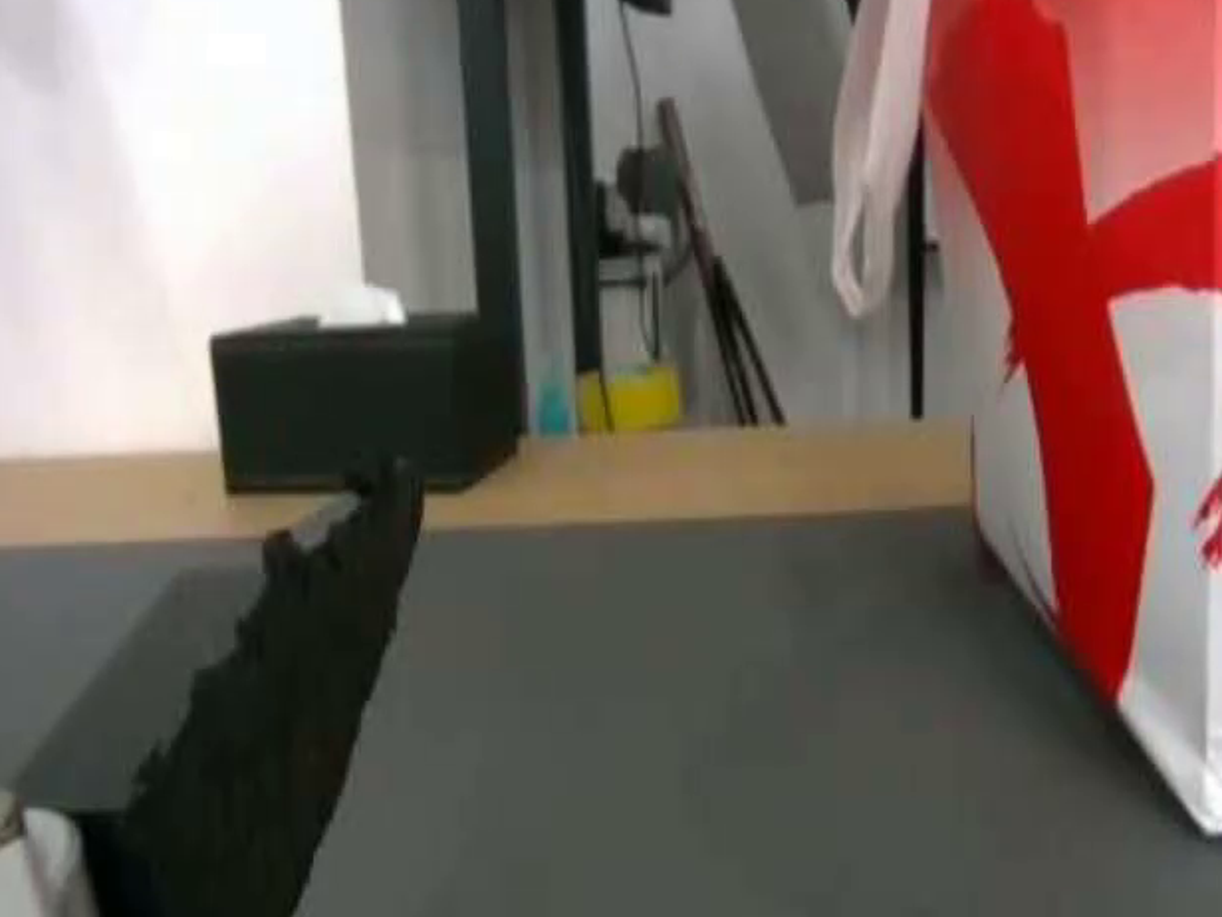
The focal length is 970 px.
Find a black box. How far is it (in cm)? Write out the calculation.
Position in the image: (322, 401)
Endpoints: (217, 405), (521, 402)
Apparent size = √((521 − 217)² + (405 − 402)²) = 304 px
Real size ≈ 22.6 cm
Depth = focal length × real size ÷ apparent size = 970 × 22.6 ÷ 304 = 72.1 cm
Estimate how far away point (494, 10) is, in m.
0.891
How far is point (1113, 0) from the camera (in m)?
0.303
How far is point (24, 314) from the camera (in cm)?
89.0
